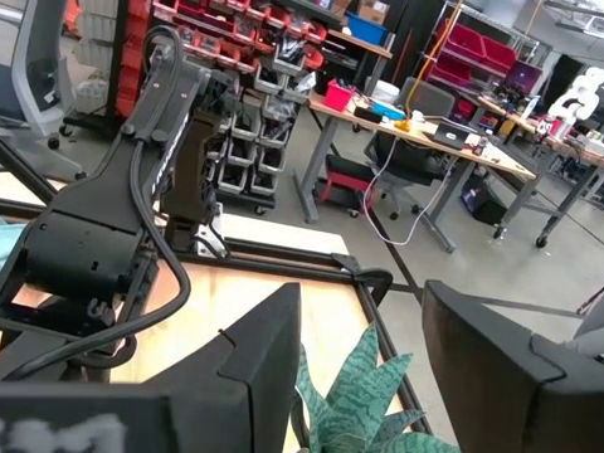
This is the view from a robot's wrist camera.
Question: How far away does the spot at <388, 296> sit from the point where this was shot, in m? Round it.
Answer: approx. 2.42 m

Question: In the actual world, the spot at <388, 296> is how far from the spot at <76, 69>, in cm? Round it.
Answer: approx. 250 cm

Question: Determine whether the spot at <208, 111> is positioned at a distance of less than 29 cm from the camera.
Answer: no

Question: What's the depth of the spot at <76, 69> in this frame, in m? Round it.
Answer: approx. 2.74 m

